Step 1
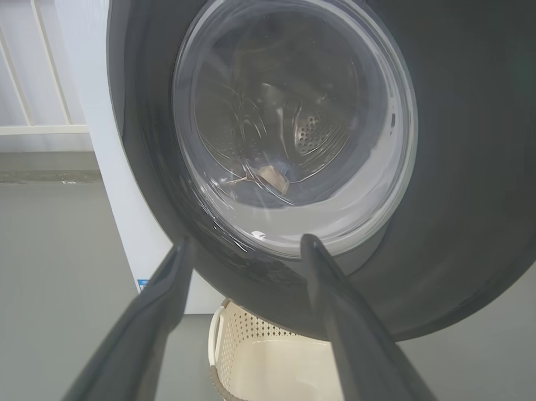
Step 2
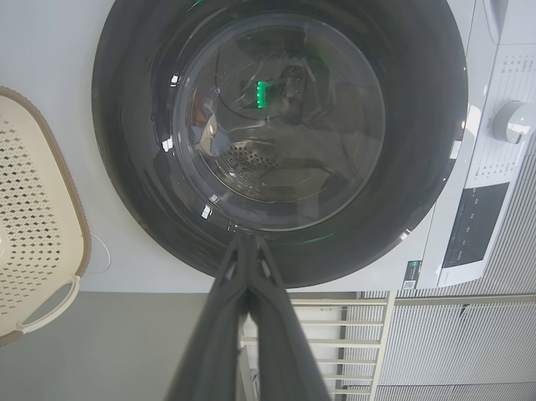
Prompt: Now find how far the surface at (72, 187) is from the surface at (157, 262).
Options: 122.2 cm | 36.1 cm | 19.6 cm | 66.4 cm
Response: 19.6 cm

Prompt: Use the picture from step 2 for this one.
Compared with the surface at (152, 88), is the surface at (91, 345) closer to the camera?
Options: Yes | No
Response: No

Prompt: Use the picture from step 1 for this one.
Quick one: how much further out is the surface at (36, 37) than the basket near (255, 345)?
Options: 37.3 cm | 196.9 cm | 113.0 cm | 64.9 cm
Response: 37.3 cm

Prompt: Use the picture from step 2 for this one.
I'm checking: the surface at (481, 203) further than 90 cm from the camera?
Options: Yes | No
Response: No

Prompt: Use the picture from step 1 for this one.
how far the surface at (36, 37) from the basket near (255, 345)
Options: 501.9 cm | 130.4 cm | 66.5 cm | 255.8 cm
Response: 130.4 cm

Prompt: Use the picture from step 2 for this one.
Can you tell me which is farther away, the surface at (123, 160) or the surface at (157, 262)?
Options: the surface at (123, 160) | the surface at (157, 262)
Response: the surface at (157, 262)

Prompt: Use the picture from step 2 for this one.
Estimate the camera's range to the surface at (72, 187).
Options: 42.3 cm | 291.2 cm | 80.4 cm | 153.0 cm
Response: 42.3 cm

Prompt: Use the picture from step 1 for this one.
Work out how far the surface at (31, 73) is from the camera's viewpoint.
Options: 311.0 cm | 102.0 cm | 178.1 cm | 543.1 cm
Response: 102.0 cm

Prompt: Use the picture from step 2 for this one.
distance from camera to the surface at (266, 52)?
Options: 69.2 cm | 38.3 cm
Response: 38.3 cm

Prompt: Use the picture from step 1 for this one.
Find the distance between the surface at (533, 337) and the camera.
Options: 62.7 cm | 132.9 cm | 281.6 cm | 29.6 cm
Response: 62.7 cm

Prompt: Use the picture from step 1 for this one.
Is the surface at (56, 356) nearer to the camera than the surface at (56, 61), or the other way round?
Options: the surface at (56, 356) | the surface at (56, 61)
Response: the surface at (56, 356)

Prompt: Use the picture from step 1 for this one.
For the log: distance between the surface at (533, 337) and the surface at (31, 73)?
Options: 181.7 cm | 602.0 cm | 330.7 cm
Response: 181.7 cm

